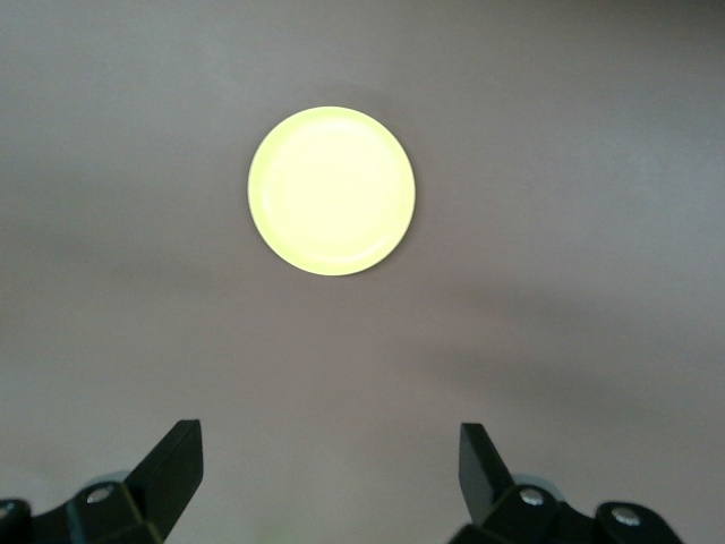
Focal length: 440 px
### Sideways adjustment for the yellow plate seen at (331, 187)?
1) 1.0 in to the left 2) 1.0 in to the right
1

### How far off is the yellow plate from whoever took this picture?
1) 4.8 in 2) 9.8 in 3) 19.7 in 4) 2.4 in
3

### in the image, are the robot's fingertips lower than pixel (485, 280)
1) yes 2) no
1

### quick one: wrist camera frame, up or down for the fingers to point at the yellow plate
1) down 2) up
2

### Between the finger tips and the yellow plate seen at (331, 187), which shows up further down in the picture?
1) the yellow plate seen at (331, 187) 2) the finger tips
2

